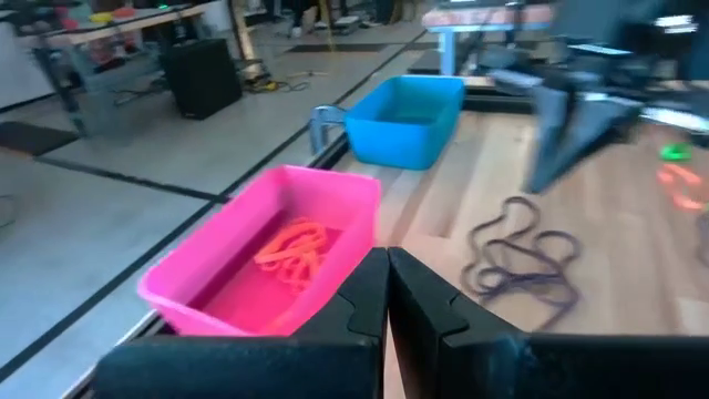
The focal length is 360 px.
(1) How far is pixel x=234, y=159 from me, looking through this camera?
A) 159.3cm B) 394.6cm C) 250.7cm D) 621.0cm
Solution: C) 250.7cm
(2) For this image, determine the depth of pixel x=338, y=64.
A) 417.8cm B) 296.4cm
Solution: A) 417.8cm
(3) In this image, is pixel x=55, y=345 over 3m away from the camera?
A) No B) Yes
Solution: A) No
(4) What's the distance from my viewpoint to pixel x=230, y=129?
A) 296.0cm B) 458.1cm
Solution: A) 296.0cm
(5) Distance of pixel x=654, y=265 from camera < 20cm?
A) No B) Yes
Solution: A) No
